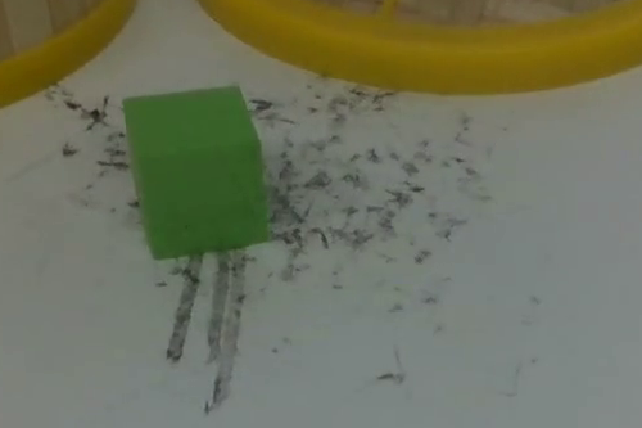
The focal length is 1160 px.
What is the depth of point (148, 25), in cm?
45.3
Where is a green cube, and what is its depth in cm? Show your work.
Pixel: (194, 142)
Edge pixels: (186, 91), (209, 251)
Size in the image = √((209 - 186)² + (251 - 91)²) = 162 px
Actual size ≈ 4.8 cm
Depth = focal length · actual size / size in the image = 1160 · 4.8 / 162 = 34.4 cm
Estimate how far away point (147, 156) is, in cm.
32.8
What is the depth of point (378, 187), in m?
0.379
